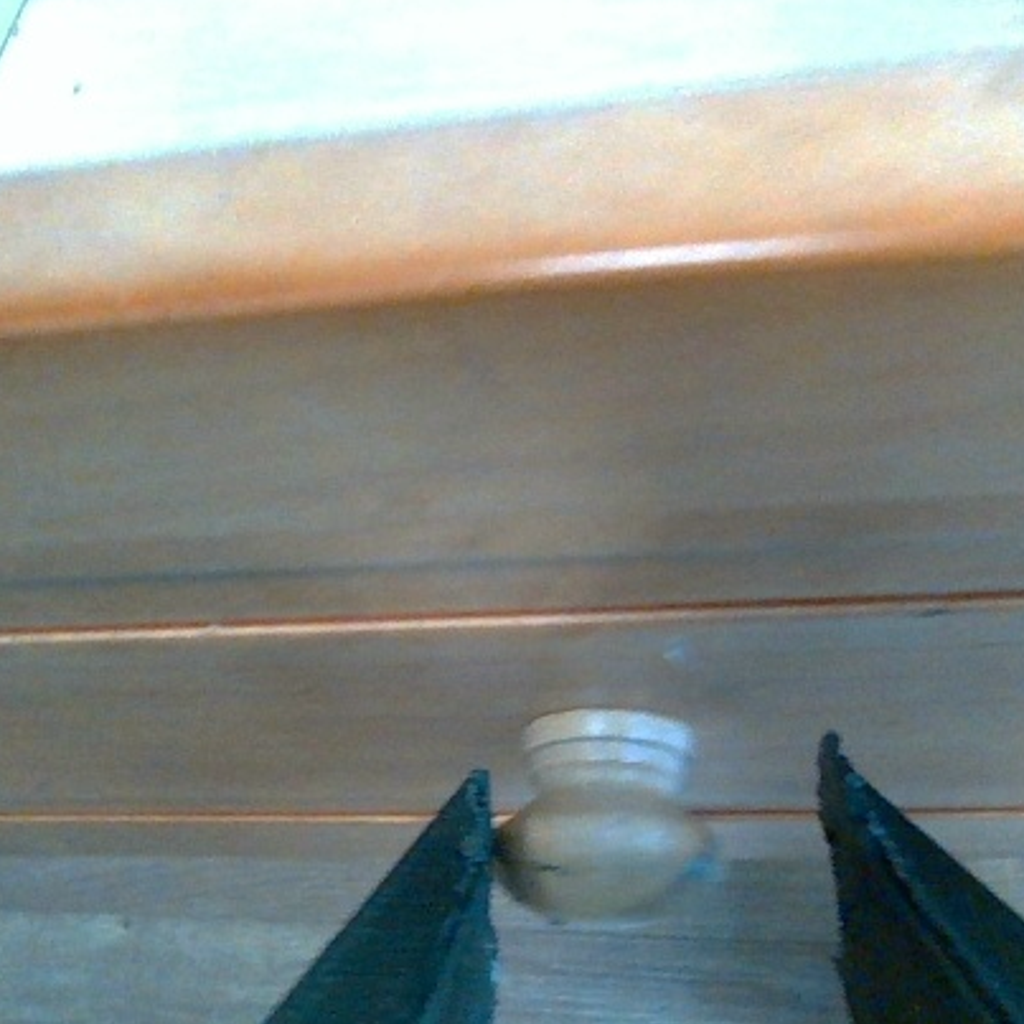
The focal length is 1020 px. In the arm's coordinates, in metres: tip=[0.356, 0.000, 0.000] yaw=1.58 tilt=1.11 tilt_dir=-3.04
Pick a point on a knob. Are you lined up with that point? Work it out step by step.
Knob: at (603, 821)
Where the gripper would land if lowered vertically: (644, 800)
Gap right in the image ≈ -0.004 m
Gap up in the image ≈ -0.002 m
Image right, in the arm's axes = (cos(yaw), sin(yaw)) = (cos(1.58), sin(1.58)) = (-0.009, 1.000)
Image up, in the arm's axes = (-sin(yaw), cos(yaw)) = (-1.000, -0.009)
Move = gap right × image right + gap up × image up = -0.004 × (-0.009, 1.000) + (-0.002) × (-1.000, -0.009) = (0.002, -0.004) m
Goal = tip + move = (0.356, 0.000) + (0.002, -0.004) = (0.358, -0.004) m
Distance to move = √(0.002² + (-0.004)²) = 0.004 m
Lined up (within 0.02 m)? 0.004 < 0.02, so yes
